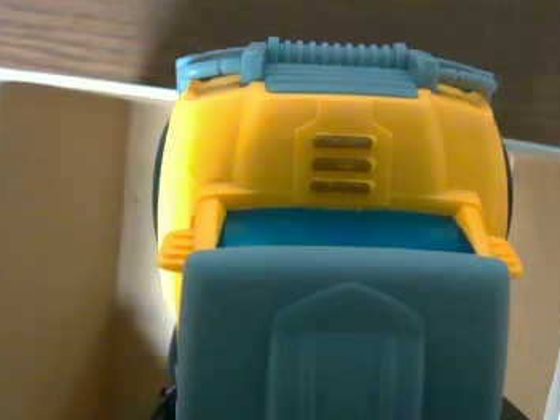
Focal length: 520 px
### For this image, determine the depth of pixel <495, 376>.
0.063 m

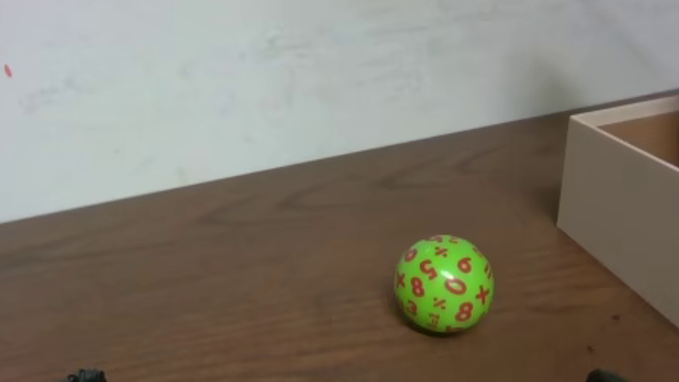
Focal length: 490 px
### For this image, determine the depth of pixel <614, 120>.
0.408 m

